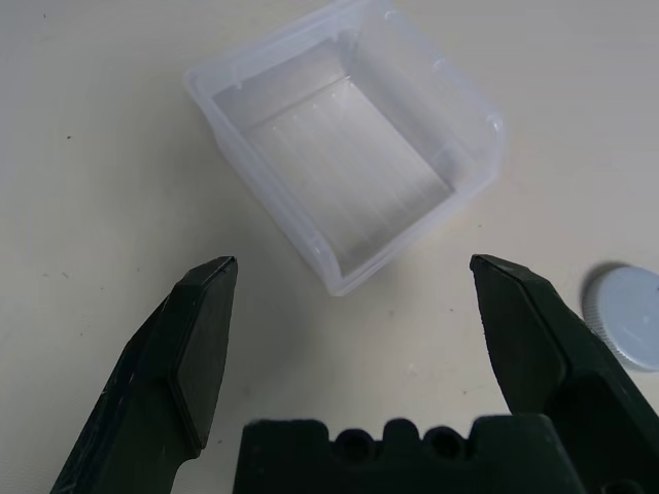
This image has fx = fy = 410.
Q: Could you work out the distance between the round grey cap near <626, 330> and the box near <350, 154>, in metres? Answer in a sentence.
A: From the round grey cap near <626, 330> to the box near <350, 154> it is 0.153 metres.
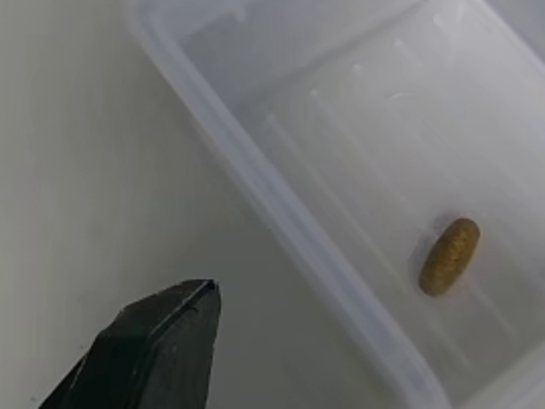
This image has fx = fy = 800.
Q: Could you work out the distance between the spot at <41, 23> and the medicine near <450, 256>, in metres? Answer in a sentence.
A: From the spot at <41, 23> to the medicine near <450, 256> it is 0.120 metres.
